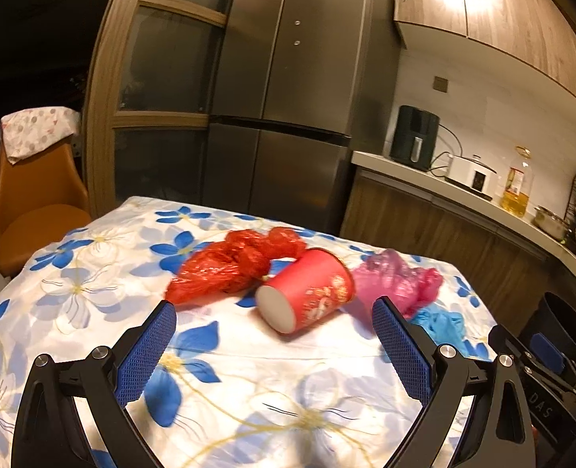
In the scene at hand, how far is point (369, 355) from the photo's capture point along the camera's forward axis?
0.688 ft

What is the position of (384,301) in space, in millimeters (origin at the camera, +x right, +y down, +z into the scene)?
(46, 31, 104)

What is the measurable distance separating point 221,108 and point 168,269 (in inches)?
39.19

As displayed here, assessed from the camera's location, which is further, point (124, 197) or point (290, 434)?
point (124, 197)

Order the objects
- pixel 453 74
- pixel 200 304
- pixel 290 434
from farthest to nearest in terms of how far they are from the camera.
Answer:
pixel 453 74 > pixel 200 304 > pixel 290 434

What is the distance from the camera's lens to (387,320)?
9.8 centimetres

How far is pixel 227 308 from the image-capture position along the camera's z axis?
23.3 cm

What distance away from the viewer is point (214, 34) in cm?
92.6

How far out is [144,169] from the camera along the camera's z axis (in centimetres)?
96.8

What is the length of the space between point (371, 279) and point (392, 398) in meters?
0.128

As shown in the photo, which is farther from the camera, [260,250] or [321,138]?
[321,138]

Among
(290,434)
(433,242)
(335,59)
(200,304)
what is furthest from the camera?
(433,242)

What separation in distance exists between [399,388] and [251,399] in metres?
0.133

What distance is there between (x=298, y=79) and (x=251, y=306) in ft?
2.744

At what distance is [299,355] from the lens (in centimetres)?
19.8

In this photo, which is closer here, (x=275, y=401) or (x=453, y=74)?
(x=275, y=401)

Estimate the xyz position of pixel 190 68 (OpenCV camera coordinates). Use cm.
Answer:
(-48.0, -84.4, 94.8)

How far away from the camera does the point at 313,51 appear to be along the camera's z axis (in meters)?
0.701

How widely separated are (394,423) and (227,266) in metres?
0.217

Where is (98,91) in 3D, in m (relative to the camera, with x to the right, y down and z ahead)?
(-0.720, -0.557, 0.599)

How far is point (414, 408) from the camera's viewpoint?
153mm

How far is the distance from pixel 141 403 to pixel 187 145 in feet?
4.039

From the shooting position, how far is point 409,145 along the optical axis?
979 mm
